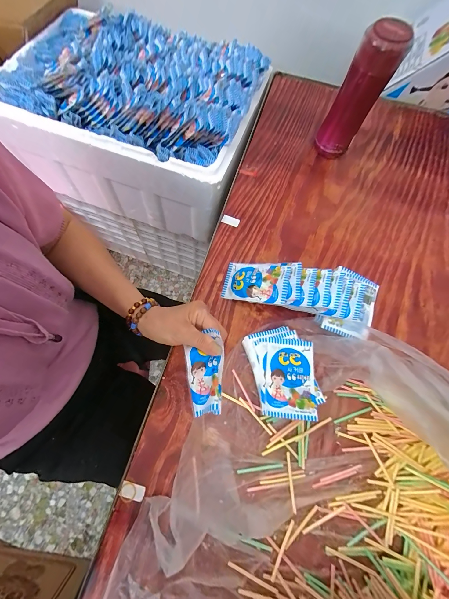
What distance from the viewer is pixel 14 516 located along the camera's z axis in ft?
2.509

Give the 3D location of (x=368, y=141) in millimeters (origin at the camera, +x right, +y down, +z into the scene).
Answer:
(309, -342, 532)

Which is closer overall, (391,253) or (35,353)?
(35,353)

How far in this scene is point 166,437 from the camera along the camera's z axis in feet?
1.099

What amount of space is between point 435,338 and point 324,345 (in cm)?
20.5

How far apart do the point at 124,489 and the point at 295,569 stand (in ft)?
0.756

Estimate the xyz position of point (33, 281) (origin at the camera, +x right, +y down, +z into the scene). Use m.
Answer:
(-0.201, -0.019, 0.238)

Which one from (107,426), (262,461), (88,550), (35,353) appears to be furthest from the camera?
(88,550)

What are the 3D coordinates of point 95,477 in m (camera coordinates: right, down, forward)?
(-0.224, 0.306, 0.407)

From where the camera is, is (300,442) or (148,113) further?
(148,113)

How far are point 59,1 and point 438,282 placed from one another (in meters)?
1.124

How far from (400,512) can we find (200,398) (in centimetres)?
29.8

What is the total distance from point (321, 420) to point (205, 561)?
0.223 m

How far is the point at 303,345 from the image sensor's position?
366 millimetres

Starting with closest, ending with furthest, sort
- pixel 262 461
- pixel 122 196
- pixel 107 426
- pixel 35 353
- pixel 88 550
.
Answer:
pixel 35 353
pixel 262 461
pixel 107 426
pixel 122 196
pixel 88 550

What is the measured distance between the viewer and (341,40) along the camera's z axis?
0.434 metres

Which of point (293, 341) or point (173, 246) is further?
point (173, 246)

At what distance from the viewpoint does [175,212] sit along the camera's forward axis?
563 millimetres

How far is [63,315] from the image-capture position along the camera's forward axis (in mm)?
296

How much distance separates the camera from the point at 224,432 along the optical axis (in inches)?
13.34

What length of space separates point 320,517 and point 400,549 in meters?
0.101

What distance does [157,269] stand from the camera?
107.2 cm

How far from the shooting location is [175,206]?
0.540 meters
